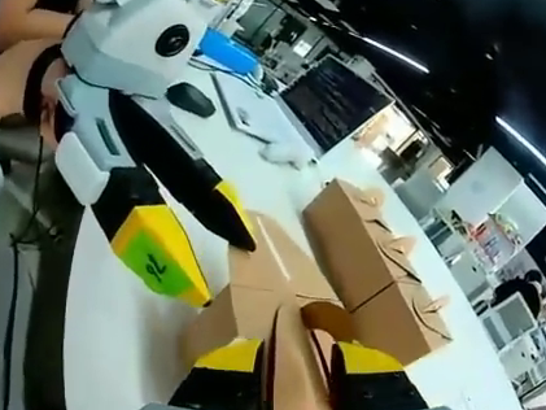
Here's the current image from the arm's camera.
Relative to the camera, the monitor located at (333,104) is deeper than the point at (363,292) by 38.5cm.
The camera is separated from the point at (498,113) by 295.2cm.
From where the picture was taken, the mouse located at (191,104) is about 44.5cm away.
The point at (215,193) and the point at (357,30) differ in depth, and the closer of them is the point at (215,193).
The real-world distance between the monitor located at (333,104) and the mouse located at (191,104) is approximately 41.3cm.
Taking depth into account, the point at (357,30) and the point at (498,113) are 313.9cm apart.
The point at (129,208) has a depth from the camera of 10.1cm.
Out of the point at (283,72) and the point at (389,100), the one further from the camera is the point at (283,72).
